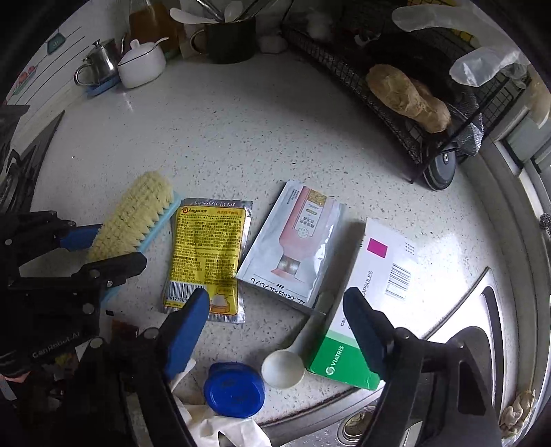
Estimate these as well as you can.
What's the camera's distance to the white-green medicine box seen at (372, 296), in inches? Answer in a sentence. The white-green medicine box seen at (372, 296) appears at a camera distance of 5.3 in.
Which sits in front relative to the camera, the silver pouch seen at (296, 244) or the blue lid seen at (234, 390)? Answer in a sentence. Between the silver pouch seen at (296, 244) and the blue lid seen at (234, 390), the one that comes first in depth is the blue lid.
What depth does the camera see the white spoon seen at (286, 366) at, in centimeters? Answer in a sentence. In camera coordinates, the white spoon seen at (286, 366) has a depth of 13.4 cm.
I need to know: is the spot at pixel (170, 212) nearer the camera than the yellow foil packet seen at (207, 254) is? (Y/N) Y
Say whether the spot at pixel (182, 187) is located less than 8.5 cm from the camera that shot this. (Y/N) N
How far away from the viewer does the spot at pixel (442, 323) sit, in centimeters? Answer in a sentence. The z-distance from the camera to the spot at pixel (442, 323) is 14.8 cm.
